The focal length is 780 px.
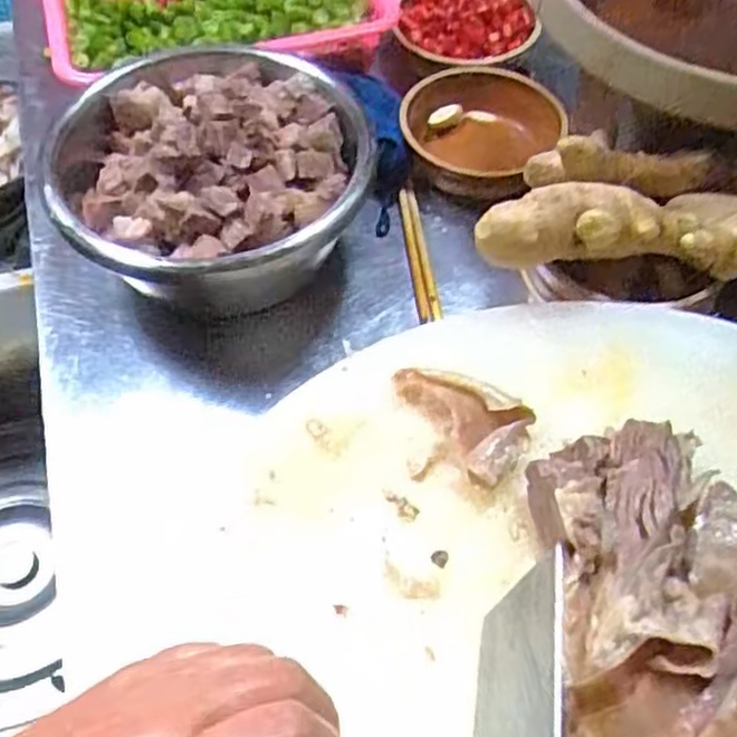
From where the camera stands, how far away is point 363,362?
385mm

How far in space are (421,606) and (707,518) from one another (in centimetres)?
12.0

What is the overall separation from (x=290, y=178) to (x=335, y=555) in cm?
24.0

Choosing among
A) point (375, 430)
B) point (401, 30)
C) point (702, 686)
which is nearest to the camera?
point (702, 686)

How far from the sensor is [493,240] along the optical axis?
38.4cm

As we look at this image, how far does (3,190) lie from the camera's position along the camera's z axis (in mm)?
855

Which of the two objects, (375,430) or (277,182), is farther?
(277,182)

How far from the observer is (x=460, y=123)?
23.01 inches

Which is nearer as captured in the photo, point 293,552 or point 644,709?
point 644,709

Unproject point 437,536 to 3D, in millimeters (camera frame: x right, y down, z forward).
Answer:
(29, 72, 333)

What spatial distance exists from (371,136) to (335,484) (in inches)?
8.85

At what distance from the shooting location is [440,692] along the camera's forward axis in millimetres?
303

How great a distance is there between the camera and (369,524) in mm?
336

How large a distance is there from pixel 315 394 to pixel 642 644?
0.178 m

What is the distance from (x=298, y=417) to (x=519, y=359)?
0.110 meters

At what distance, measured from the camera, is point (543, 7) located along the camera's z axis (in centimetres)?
44.2

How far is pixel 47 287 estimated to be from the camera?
1.573 ft

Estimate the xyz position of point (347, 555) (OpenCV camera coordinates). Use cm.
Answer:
(-0.9, 7.9, 32.9)

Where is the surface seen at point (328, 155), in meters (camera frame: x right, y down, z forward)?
(-0.024, -0.129, 0.471)

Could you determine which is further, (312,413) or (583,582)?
(312,413)

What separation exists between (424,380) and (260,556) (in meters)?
0.111

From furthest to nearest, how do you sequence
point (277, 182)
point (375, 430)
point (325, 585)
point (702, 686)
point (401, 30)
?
1. point (401, 30)
2. point (277, 182)
3. point (375, 430)
4. point (325, 585)
5. point (702, 686)

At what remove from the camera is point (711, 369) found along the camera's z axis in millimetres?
380
